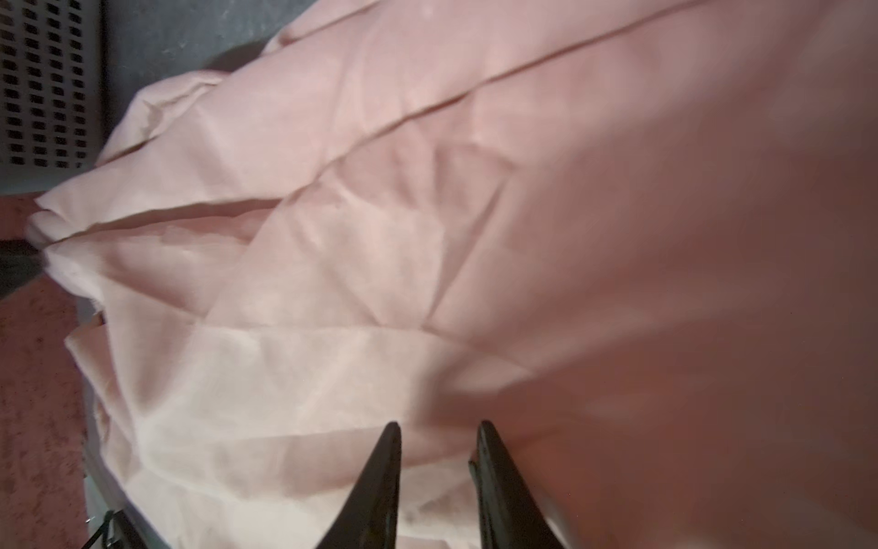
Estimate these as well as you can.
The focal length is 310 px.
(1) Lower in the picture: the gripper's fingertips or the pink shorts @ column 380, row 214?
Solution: the gripper's fingertips
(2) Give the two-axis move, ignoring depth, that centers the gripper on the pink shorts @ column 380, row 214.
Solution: 15 mm to the left, 59 mm up
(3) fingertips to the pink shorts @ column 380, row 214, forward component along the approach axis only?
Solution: about 29 mm
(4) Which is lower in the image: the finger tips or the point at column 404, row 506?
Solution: the point at column 404, row 506
